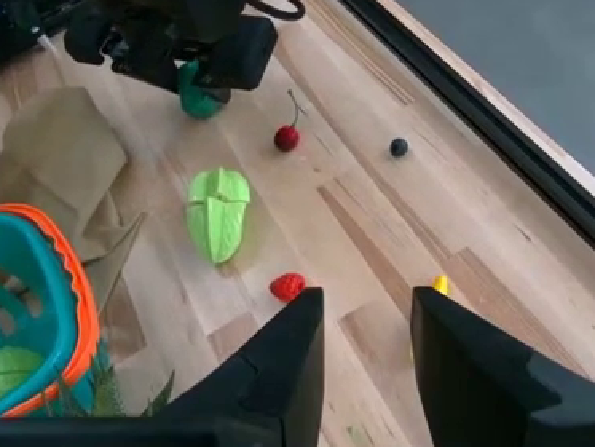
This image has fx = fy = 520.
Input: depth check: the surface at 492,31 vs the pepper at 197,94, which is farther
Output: the surface at 492,31
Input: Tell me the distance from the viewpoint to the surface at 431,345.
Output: 8.7 cm
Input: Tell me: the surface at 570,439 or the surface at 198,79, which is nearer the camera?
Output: the surface at 570,439
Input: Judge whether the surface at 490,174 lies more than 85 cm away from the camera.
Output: no
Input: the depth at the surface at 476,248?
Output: 38.1 cm
